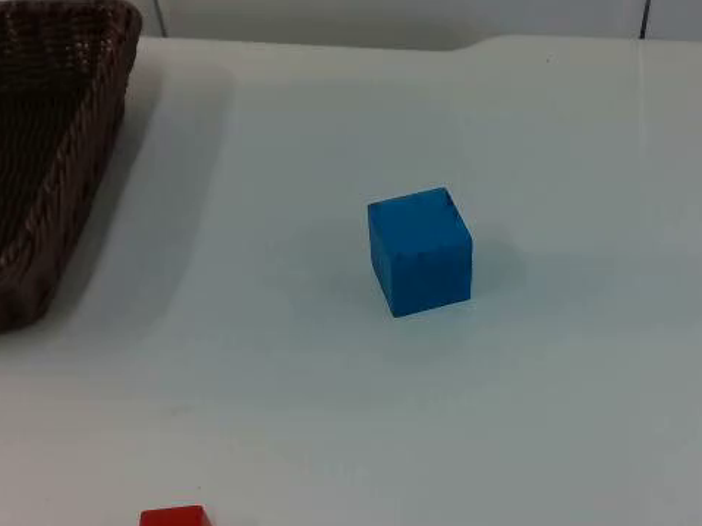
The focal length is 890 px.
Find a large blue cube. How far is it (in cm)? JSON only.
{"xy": [421, 239], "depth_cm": 50.0}
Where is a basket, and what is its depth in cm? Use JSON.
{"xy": [46, 63], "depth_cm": 65.9}
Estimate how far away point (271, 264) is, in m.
0.564
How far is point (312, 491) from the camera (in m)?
0.454
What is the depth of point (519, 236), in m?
0.576
